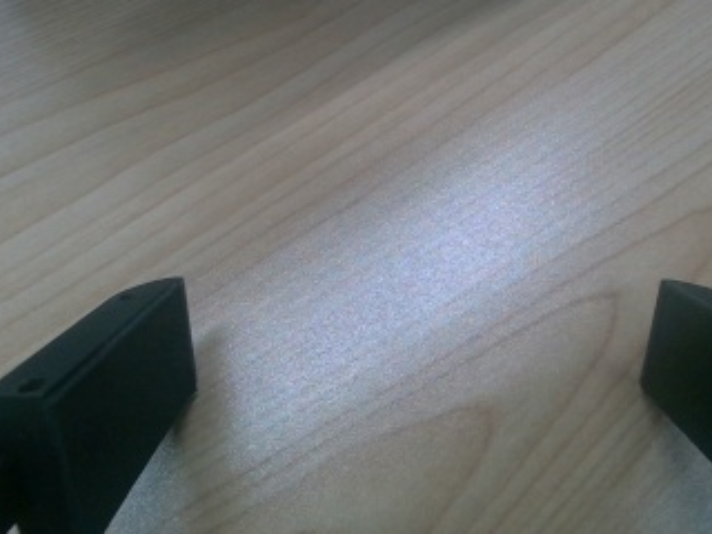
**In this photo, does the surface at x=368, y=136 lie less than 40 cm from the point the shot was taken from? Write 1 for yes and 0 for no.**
1

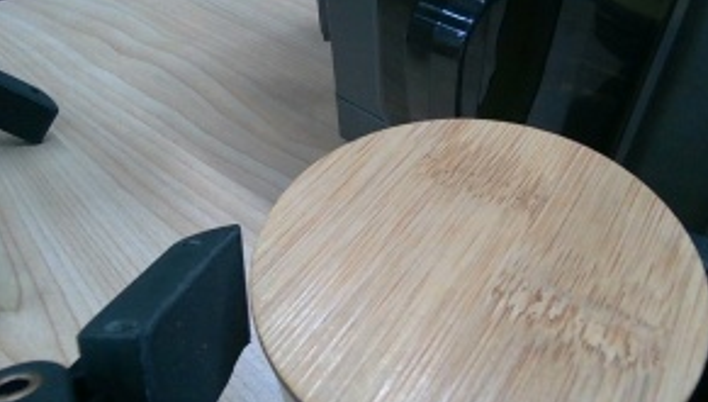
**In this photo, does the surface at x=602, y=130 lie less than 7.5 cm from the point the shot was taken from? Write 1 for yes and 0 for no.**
0

